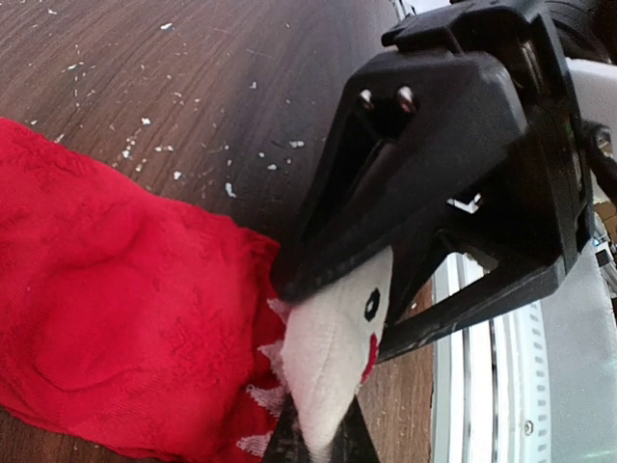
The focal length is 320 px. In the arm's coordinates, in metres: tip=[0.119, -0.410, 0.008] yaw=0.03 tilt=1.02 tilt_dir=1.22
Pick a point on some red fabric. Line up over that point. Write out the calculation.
Red fabric: at (136, 315)
Spot straight below the gripper: (320, 406)
Gap right in the picture: about -0.057 m
Gap up in the picture: about 0.020 m
Picture right, in the arm's axes = (cos(yaw), sin(yaw)) = (cos(0.03), sin(0.03)) = (1.000, 0.030)
Picture up, in the arm's axes = (-sin(yaw), cos(yaw)) = (-0.030, 1.000)
Move = gap right * picture right + gap up * picture up = -0.057 * (1.000, 0.030) + 0.020 * (-0.030, 1.000) = (-0.058, 0.018) m
New position = tip + move = (0.119, -0.410) + (-0.058, 0.018) = (0.061, -0.392) m
Distance to move = sqrt((-0.058)^2 + 0.018^2) = 0.061 m
Lined up before moving (within 0.02 m)? 0.061 >= 0.02, so no
